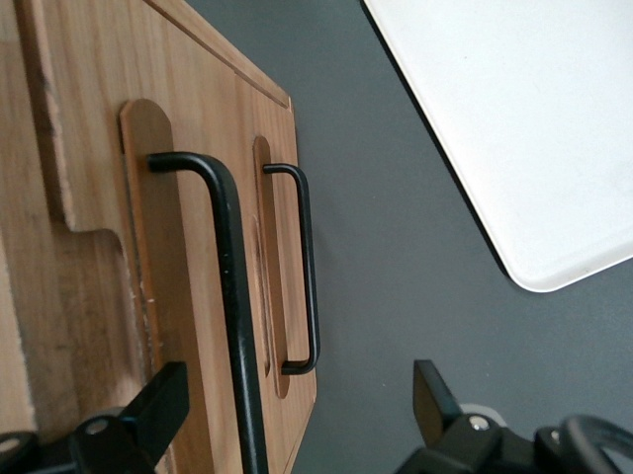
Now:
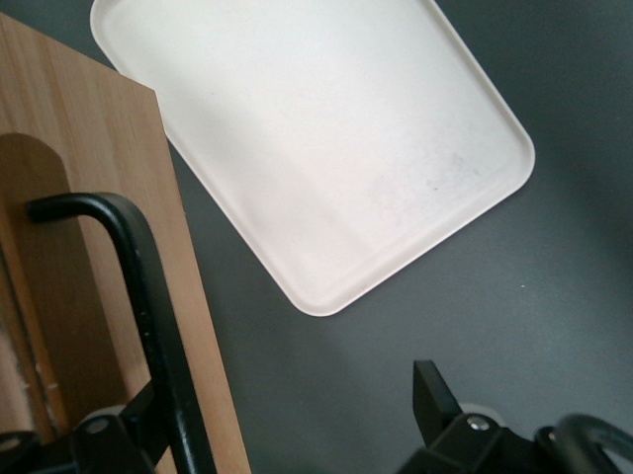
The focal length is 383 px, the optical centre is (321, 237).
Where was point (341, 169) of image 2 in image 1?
[587, 148]
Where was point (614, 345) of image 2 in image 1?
out of view
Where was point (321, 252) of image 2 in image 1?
[547, 229]
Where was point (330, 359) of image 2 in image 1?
[530, 338]
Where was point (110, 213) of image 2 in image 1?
moved
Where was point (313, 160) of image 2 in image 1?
[558, 136]
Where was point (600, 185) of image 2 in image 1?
out of view
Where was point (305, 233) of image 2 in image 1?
[533, 208]
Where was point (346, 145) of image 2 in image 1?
[598, 125]
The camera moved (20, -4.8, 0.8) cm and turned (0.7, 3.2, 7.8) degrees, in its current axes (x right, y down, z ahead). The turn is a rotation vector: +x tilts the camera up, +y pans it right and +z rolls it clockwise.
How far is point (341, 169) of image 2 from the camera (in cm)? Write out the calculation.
In image 1: (587, 148)
Lens distortion: small
With the camera's turn undone = (587, 148) rotated by (-0.7, -3.2, -7.8) degrees = (542, 123)
Disparity in x = 542 − 341 = 201 px
Pixels from centre = 542 − 321 = 221 px
Depth = (focal length × move right − pixels from centre × move ahead) ÷ disparity = (383 × 20 − 221 × 0.8) ÷ 201 = (7660 − 176.8) ÷ 201 = 7483.2 ÷ 201 = 37.2 cm
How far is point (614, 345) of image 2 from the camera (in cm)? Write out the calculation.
In image 1: out of view, so can't triangulate
Estimated depth ≈ 36.5 cm
